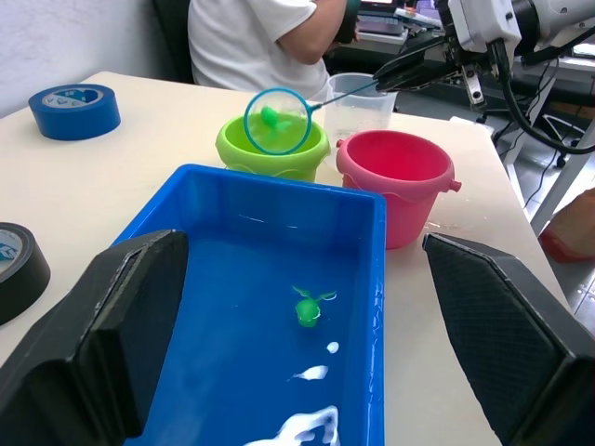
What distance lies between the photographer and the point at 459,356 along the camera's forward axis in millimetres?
81

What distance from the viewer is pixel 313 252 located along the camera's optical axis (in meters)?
0.346

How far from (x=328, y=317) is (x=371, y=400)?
108 mm

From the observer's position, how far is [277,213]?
1.125 feet

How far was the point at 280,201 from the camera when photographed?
0.335 meters

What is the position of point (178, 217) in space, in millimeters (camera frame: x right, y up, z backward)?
(-105, 5, -333)

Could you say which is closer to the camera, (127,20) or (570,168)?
(127,20)

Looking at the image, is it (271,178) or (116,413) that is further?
(271,178)

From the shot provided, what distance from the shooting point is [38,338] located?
5.4cm

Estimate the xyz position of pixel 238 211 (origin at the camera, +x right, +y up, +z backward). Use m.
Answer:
(-0.054, 0.012, -0.353)

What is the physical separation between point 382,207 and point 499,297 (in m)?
0.234

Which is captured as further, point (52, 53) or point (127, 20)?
point (127, 20)

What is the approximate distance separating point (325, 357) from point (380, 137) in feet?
0.782

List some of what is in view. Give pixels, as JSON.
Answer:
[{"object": "clear cup", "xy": [359, 102]}]

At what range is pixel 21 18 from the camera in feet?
2.098

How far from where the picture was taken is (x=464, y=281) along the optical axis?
3.08 inches

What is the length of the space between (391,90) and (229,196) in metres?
0.197

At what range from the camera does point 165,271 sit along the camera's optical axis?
79 millimetres
